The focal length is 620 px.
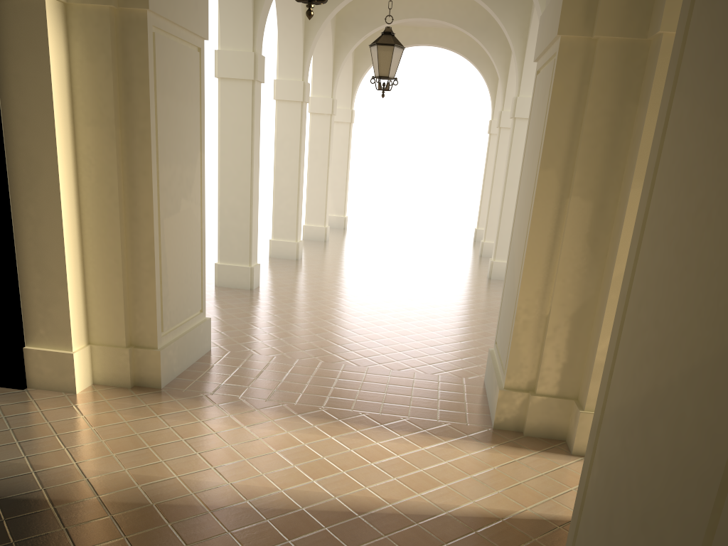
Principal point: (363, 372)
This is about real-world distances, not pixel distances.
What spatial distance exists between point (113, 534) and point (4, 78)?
416 centimetres

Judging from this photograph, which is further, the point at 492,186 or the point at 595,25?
the point at 492,186

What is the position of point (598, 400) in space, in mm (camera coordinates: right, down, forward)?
(1100, 132, 2914)

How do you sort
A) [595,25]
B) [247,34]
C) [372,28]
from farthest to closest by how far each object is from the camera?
[372,28], [247,34], [595,25]

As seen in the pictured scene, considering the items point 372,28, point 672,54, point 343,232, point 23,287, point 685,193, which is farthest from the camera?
point 343,232

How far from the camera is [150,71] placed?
570 cm

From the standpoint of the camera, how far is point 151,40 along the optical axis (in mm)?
5649

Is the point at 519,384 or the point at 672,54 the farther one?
the point at 519,384

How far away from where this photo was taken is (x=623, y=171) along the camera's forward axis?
537 centimetres

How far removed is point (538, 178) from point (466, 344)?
12.7 feet

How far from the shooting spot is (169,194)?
640 centimetres

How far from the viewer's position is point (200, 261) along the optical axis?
747cm

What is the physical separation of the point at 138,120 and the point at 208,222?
15.7 m

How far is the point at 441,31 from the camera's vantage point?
792 inches

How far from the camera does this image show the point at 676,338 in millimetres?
2101

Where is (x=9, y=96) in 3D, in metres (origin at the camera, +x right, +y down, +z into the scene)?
(-3.13, -2.44, 5.50)

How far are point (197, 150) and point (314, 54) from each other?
467 inches

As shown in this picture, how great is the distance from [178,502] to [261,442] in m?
1.18

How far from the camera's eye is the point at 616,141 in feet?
17.4

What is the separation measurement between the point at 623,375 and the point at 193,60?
5.96 meters

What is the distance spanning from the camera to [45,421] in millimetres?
5655

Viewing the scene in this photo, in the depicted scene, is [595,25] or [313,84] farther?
[313,84]

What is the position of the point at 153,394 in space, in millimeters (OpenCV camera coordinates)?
(-2177, 234, 6451)
